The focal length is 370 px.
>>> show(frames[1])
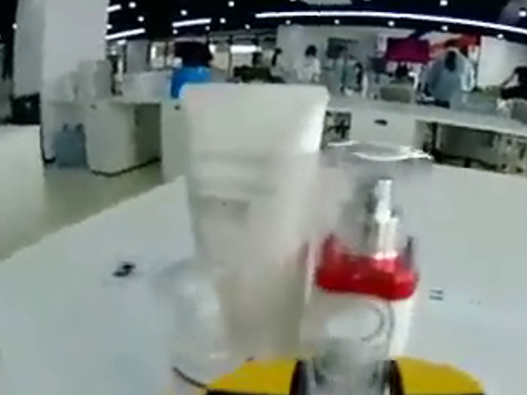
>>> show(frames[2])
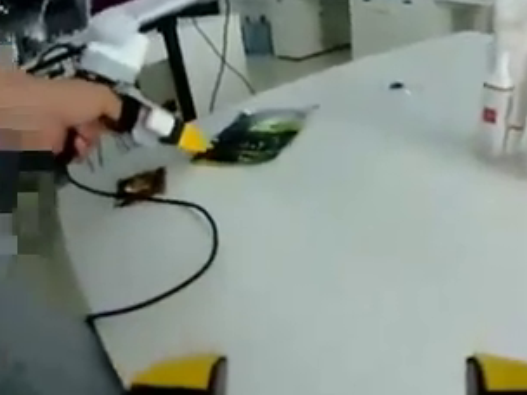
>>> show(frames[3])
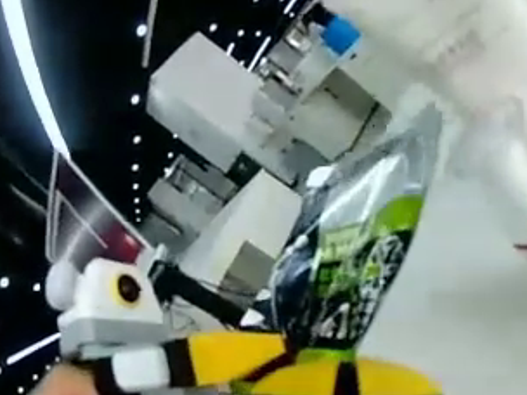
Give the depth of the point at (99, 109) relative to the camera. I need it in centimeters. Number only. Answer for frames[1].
339.1
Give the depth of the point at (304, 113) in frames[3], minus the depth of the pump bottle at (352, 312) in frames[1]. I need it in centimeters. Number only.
358.8
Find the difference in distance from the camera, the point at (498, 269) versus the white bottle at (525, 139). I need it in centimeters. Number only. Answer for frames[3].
10.8
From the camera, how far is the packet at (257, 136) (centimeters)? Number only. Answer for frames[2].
44.5
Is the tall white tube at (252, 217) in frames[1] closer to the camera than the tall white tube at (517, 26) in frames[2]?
Yes
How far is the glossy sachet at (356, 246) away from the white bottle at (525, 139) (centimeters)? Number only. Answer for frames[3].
8.4
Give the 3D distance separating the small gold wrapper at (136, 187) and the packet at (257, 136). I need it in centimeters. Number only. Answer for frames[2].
16.0
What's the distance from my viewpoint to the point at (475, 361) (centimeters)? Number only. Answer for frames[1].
21.4
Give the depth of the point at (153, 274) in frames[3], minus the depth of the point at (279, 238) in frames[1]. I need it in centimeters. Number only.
35.1
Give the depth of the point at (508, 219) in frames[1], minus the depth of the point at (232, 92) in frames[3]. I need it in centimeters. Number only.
-405.3
